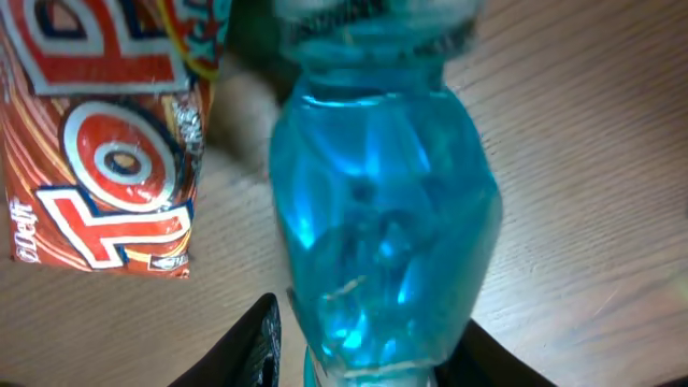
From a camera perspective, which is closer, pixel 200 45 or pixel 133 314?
pixel 200 45

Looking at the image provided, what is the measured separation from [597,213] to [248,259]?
14.7 cm

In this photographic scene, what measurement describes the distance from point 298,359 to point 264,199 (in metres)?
0.108

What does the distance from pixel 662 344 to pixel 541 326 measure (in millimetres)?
114

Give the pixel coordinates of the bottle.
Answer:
(383, 215)

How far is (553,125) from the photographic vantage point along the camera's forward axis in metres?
0.118

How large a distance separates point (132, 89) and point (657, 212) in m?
0.202

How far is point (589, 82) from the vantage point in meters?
0.110

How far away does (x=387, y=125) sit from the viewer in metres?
0.090

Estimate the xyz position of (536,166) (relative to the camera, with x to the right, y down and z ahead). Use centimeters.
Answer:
(7.2, -0.9, 12.7)

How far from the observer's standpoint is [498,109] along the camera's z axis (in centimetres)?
11.1

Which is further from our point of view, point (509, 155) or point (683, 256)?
point (683, 256)

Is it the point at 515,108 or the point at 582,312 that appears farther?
the point at 582,312

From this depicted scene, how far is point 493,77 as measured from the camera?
10.5cm

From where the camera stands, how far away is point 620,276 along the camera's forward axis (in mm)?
178

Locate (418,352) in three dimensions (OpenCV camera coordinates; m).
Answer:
(0.016, 0.033, 0.072)

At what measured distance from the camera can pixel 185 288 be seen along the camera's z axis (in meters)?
0.141

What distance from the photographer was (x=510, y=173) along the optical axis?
0.128 meters
